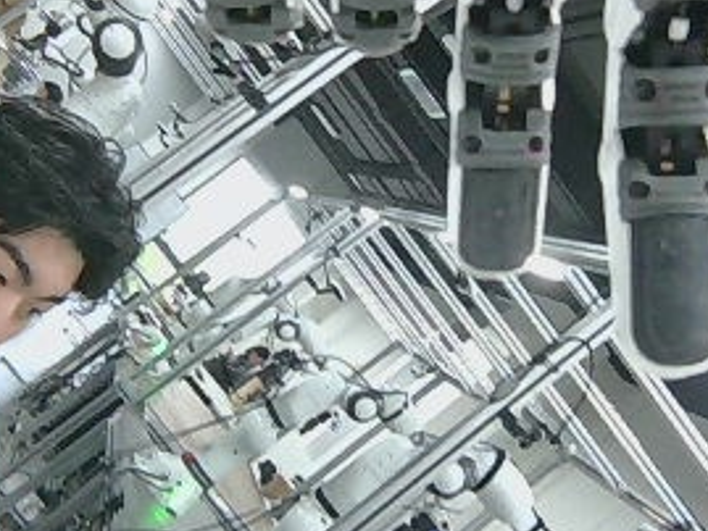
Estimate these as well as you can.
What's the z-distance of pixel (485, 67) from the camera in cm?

21.0 centimeters

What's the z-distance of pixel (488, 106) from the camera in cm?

21.1 centimeters

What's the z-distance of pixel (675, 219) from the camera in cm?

21.6 centimeters

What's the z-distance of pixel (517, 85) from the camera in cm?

21.1 centimeters

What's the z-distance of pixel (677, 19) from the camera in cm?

19.4 centimeters

